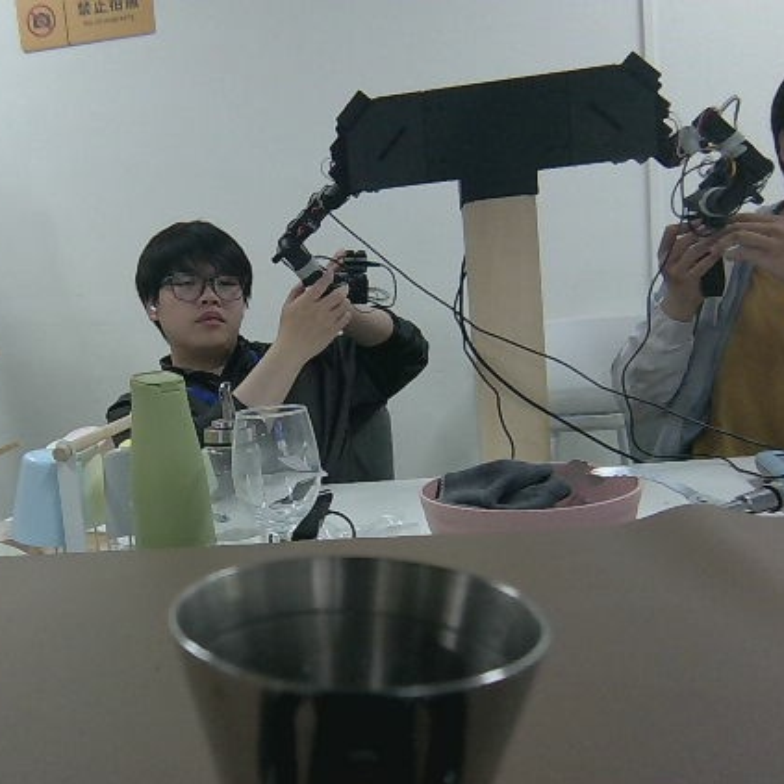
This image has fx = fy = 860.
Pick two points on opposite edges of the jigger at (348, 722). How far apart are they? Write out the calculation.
True size ~ 6.3 cm
Edge pixels: (202, 722), (512, 722)
Apparent size = 512 - 202 = 310 px
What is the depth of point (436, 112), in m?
1.15
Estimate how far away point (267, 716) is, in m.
0.16
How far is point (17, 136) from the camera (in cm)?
257.1
